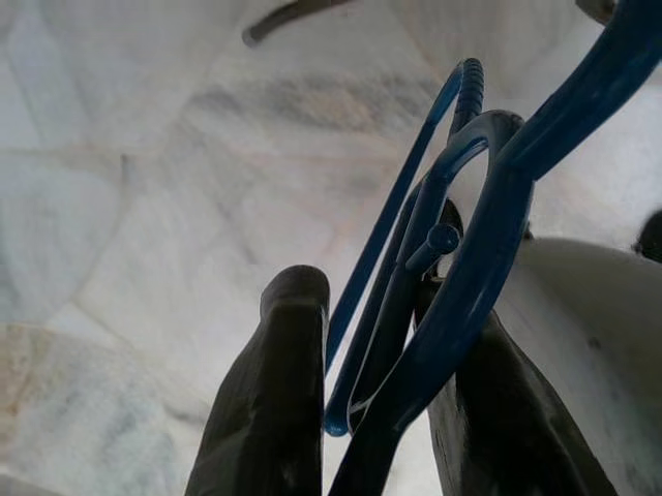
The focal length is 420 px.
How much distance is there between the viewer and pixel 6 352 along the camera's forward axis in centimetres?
79.3

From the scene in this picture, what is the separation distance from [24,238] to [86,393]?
1.016ft

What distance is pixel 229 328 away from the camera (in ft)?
2.315

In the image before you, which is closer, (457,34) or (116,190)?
(457,34)

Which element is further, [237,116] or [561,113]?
[237,116]

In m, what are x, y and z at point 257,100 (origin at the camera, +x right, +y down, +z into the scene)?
(-0.118, -0.222, 0.645)

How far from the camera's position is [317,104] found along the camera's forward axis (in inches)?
24.78

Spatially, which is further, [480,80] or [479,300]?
[480,80]

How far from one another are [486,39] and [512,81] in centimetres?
6.7

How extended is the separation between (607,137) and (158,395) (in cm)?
82.1

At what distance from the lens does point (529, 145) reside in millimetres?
64

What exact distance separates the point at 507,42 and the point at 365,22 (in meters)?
0.199

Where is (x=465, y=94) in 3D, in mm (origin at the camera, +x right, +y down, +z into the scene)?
(43, -49, 137)

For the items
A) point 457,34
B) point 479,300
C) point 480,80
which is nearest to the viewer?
point 479,300

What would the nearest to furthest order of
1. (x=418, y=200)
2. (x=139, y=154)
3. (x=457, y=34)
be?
1. (x=418, y=200)
2. (x=457, y=34)
3. (x=139, y=154)

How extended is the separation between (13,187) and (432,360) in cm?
93.8

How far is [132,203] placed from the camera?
710mm

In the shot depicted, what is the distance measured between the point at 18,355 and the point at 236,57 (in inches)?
27.12

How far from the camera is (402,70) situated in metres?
0.600

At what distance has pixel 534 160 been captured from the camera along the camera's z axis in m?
0.063

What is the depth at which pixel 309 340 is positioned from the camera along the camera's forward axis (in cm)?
6.7

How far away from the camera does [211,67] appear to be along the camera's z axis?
651mm

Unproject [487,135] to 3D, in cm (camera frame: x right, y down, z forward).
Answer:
(2.9, -2.1, 8.0)
